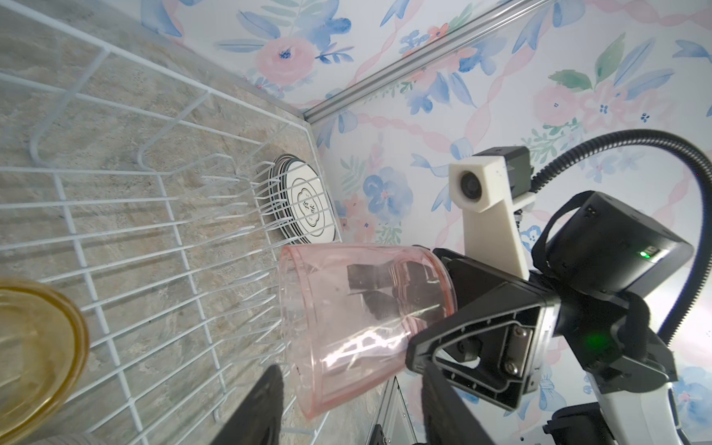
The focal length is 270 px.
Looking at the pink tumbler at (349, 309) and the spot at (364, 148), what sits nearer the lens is the pink tumbler at (349, 309).
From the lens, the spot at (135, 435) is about 22.3 centimetres away.
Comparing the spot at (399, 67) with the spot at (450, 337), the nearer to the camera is the spot at (450, 337).
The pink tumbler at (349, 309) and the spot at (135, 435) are 23.9 centimetres apart.
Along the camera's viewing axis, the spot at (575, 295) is 21.9 centimetres out.
